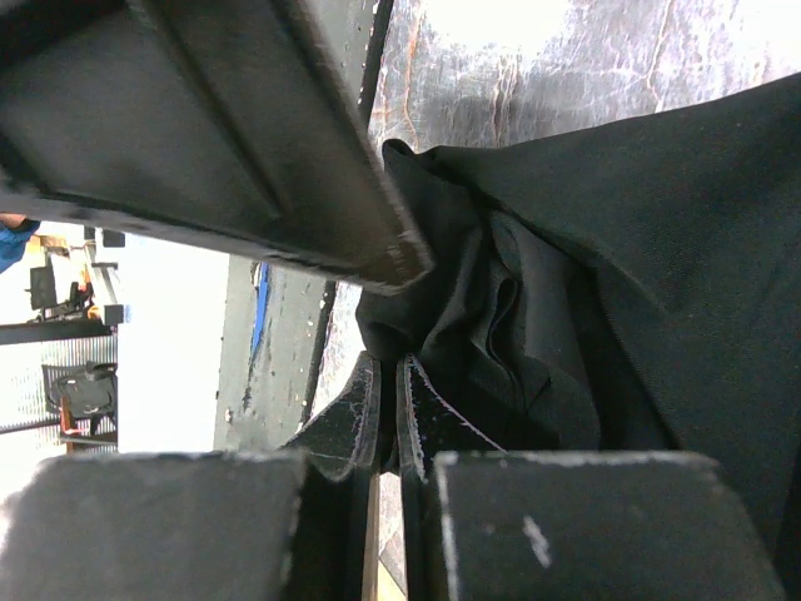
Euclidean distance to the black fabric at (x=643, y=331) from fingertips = 74 mm
